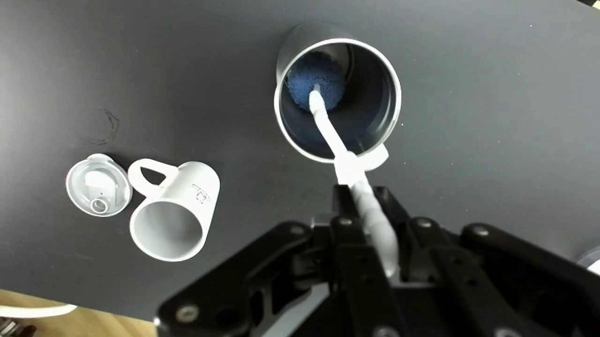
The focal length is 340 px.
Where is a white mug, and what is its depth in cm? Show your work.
Location: (202, 187)
Opposite edges: (169, 261), (174, 166)
Apparent span = √((174 - 169)² + (261 - 166)²) = 95 px
True span ≈ 12.6 cm
Depth = focal length × true span / apparent span = 340 × 12.6 / 95 = 45.1 cm
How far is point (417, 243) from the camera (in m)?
0.11
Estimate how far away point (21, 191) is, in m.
0.50
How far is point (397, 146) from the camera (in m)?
0.49
